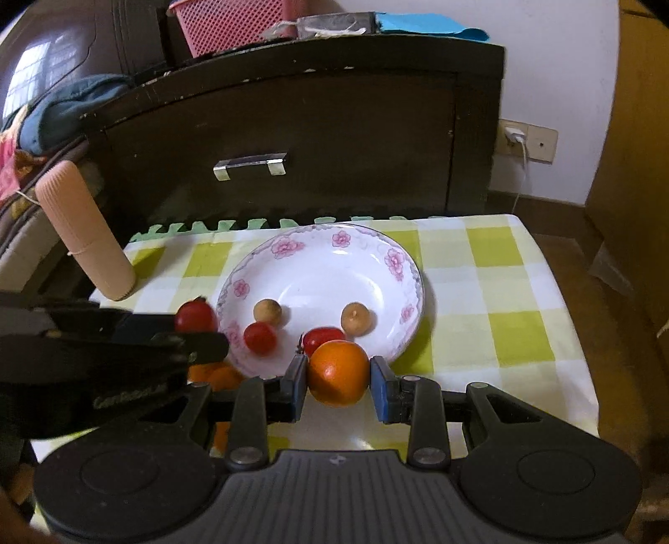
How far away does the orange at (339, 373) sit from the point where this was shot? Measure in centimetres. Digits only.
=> 13.1
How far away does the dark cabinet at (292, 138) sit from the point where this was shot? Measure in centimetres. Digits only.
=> 31.2
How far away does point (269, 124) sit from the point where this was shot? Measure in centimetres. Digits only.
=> 30.1
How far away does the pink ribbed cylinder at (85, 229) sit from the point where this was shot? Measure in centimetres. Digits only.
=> 25.5
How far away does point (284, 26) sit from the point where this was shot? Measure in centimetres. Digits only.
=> 27.3
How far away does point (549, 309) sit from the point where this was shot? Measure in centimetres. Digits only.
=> 25.2
